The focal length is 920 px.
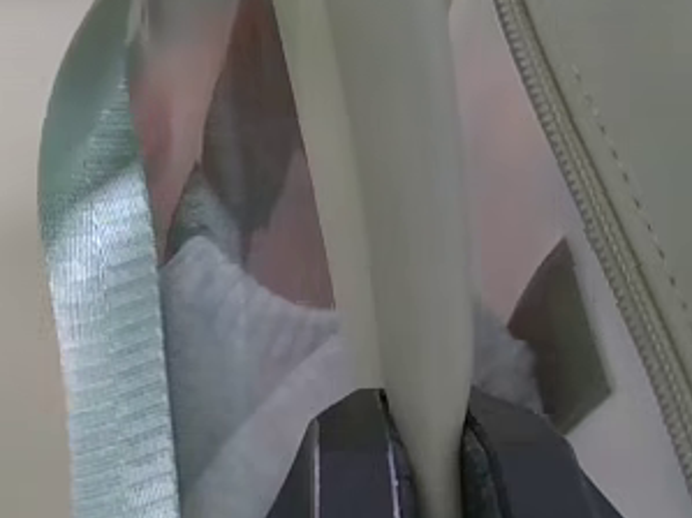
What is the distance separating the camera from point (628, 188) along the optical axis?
0.104 meters

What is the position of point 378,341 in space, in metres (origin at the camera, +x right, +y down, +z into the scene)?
(0.003, 0.008, 0.084)

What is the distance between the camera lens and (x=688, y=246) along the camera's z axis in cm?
10.1

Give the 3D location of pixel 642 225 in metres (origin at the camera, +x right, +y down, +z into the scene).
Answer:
(0.032, -0.003, 0.102)

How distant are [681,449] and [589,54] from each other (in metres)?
0.047

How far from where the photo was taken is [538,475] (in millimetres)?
71

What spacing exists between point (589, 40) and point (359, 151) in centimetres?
3.8

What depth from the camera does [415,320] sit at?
0.083m

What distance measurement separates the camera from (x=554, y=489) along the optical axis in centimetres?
7.0

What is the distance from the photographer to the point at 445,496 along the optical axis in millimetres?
75

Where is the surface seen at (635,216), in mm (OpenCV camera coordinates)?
(32, -4, 102)

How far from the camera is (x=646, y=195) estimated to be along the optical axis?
0.339 ft

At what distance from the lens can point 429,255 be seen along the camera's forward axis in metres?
0.086

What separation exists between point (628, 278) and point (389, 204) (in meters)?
0.030

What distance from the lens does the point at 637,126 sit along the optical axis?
0.351 ft

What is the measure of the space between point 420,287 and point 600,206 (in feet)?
0.098
